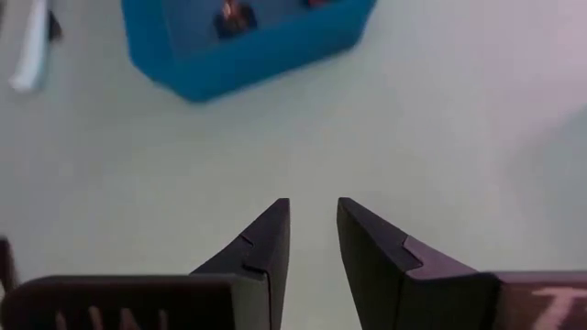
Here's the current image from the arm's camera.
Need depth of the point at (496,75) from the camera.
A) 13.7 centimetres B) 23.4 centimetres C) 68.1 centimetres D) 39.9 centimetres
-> B
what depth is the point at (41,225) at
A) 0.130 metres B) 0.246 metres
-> B
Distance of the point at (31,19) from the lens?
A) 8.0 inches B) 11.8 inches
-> B
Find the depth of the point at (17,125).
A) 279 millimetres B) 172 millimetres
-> A
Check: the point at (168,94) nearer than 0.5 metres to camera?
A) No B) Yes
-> B
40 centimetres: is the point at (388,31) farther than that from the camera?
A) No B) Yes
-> A
